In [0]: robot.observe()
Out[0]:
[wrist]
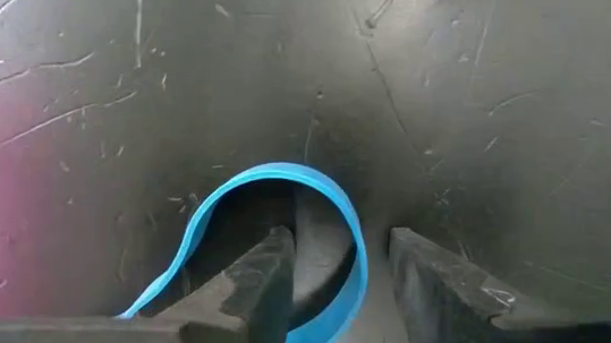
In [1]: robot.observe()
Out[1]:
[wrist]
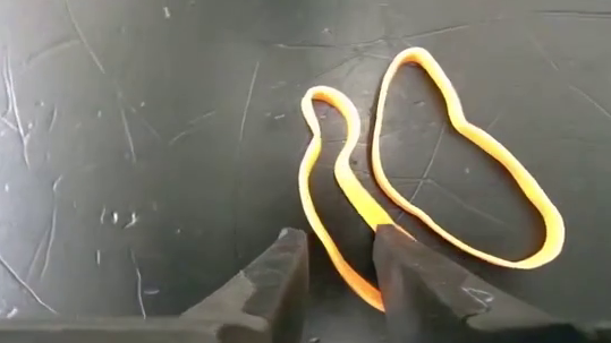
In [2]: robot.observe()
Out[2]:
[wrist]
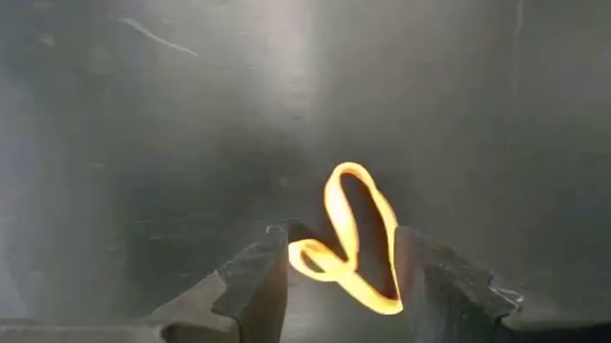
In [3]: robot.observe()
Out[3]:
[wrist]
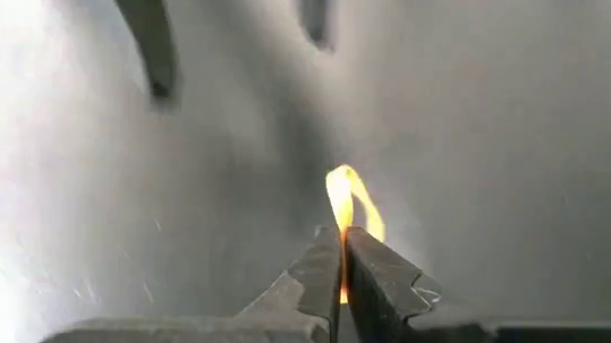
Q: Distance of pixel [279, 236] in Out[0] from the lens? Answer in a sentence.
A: Pixel [279, 236] in Out[0] sits 10cm from the camera.
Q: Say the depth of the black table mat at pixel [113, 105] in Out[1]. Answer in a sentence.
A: The camera's distance to the black table mat at pixel [113, 105] in Out[1] comes out to 10cm.
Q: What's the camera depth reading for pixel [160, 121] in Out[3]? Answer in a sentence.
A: The z-distance from the camera to pixel [160, 121] in Out[3] is 24cm.
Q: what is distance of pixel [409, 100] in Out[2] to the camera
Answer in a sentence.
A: Pixel [409, 100] in Out[2] is at a depth of 14cm.
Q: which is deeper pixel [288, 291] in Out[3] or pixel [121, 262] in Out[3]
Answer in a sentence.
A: Between pixel [121, 262] in Out[3] and pixel [288, 291] in Out[3], the one that lies farther from the camera is pixel [121, 262] in Out[3].
